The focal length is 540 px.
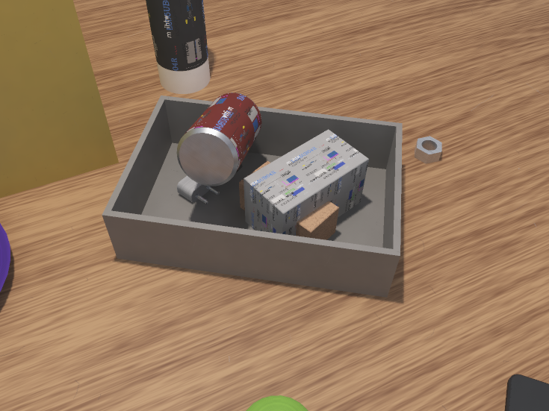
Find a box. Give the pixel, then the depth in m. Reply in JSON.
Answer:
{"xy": [305, 183], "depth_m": 0.580}

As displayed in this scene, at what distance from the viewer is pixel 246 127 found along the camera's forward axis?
593 mm

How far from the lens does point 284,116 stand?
2.180ft

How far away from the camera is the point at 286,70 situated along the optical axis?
848 millimetres

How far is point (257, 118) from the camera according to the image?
632 millimetres

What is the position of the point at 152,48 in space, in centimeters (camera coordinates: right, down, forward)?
(-19.8, -25.4, 88.3)

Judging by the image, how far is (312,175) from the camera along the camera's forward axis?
0.588m

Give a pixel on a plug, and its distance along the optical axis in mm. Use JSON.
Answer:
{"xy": [193, 189], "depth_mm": 646}

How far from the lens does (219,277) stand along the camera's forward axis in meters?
0.591

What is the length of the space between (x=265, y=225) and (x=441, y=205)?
0.226 m

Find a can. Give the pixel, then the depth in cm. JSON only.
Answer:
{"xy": [219, 139], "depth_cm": 54.2}

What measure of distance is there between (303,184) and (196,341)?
19.6cm

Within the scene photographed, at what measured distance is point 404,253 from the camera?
0.615 metres

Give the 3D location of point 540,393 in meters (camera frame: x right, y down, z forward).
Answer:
(0.247, 0.175, 0.500)

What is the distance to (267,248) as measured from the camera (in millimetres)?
546

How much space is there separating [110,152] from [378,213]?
344mm

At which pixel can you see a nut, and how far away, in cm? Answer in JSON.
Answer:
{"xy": [424, 148], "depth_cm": 70.8}

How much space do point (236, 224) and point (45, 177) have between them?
247 millimetres
